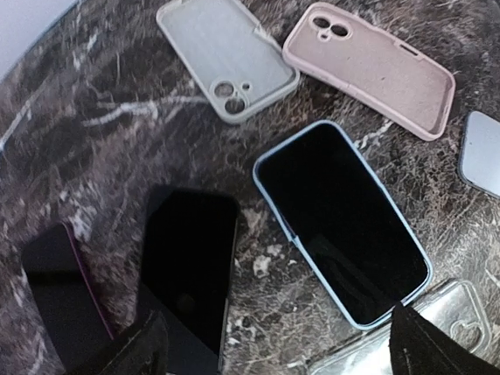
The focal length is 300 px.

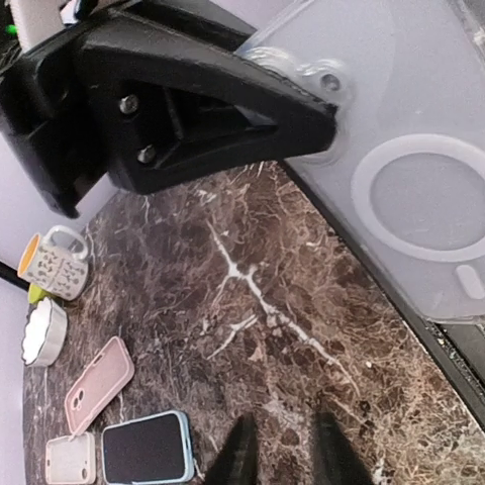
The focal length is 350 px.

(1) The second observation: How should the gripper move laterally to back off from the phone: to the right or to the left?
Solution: right
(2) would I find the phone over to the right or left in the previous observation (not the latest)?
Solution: right
